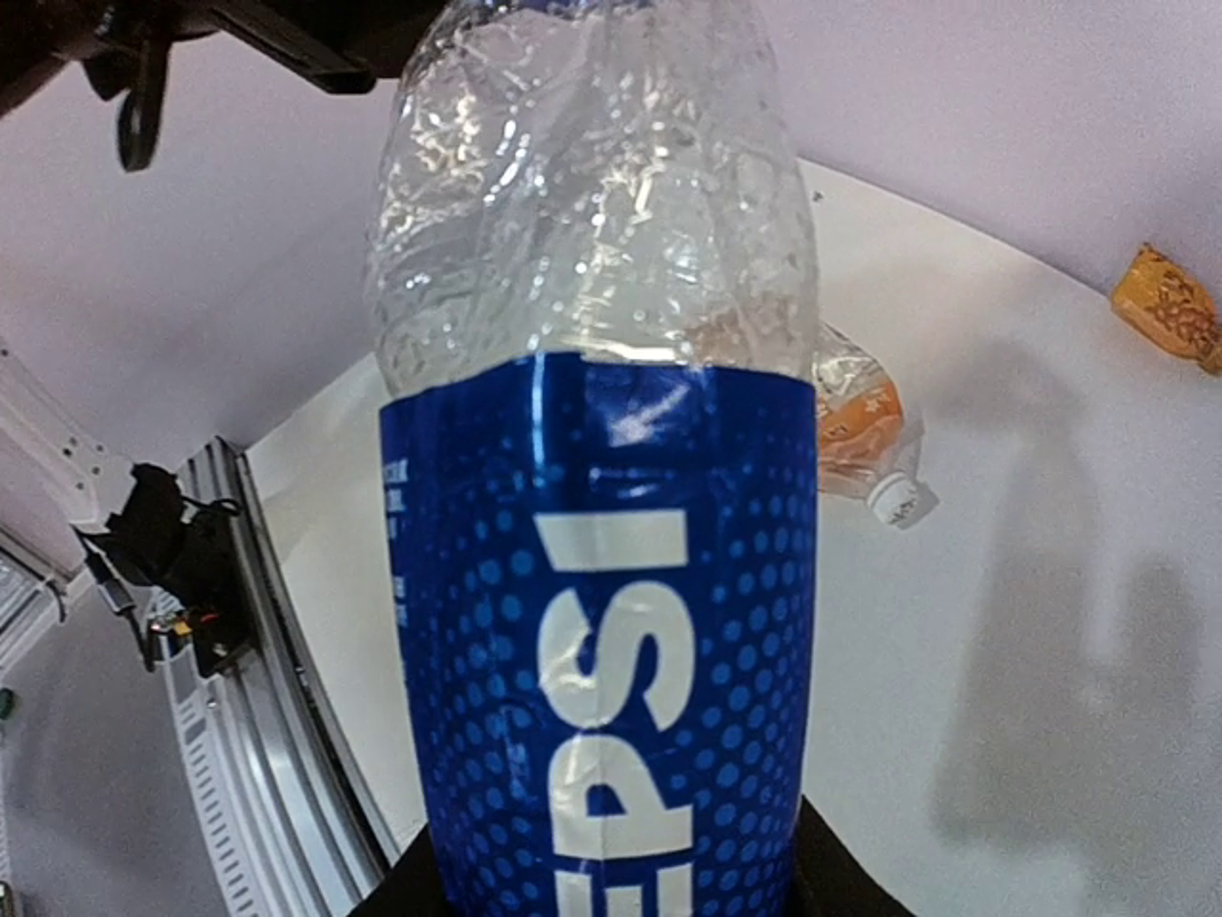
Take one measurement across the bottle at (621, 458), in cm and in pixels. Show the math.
Actual size ≈ 4.4 cm
Opposite edges: (384, 458), (814, 458)
Size in the image = 814 − 384 = 430 px
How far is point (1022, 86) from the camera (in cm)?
40.9
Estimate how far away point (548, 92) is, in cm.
6.4
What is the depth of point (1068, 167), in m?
0.421
